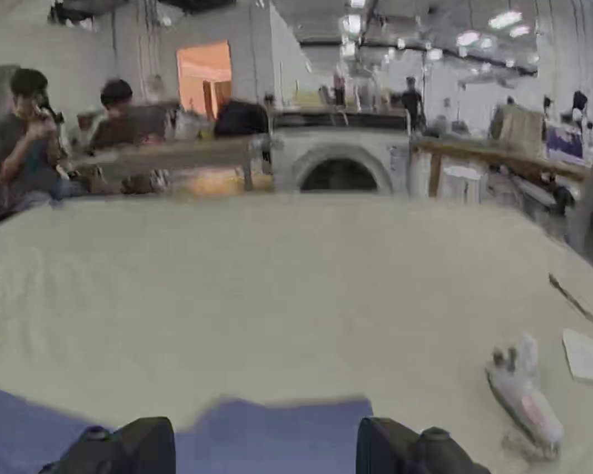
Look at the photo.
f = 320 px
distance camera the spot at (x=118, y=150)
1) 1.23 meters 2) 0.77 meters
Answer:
1
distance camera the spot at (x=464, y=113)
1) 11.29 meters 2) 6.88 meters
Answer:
2
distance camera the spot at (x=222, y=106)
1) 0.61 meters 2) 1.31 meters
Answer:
2
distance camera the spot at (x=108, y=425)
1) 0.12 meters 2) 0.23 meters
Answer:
2
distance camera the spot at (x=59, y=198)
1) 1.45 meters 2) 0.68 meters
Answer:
1
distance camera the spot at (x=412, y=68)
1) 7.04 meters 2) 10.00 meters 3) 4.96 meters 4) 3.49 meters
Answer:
1
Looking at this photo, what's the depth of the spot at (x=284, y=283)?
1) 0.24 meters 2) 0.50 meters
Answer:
2
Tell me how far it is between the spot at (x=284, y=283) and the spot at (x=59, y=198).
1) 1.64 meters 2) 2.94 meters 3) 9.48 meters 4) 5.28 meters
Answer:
1
